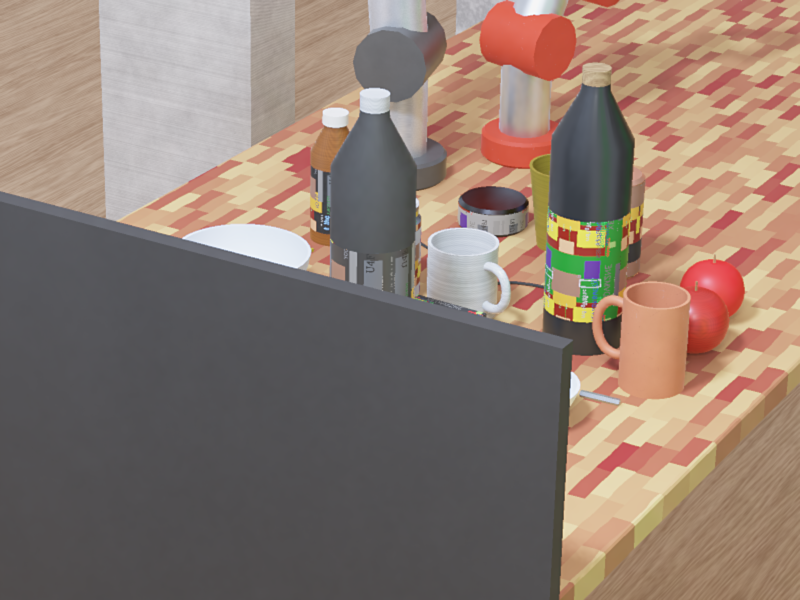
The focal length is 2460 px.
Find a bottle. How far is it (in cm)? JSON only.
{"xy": [588, 215], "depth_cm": 256.7}
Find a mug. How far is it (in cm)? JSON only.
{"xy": [467, 270], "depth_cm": 267.0}
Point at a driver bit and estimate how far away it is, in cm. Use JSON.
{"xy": [600, 397], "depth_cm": 253.3}
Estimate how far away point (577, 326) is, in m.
2.621
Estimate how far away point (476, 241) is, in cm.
273.3
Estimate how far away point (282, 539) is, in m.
2.273
